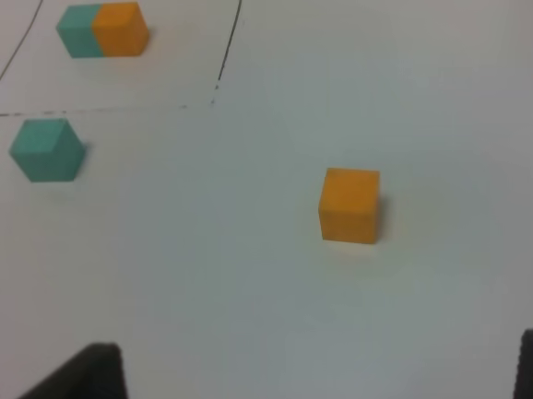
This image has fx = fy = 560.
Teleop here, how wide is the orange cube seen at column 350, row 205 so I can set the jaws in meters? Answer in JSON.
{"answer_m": 0.042}

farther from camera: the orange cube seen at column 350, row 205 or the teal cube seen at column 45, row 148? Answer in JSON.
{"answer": "teal cube"}

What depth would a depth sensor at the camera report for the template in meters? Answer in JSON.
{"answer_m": 0.572}

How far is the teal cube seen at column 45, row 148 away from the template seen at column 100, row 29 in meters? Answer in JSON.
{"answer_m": 0.167}

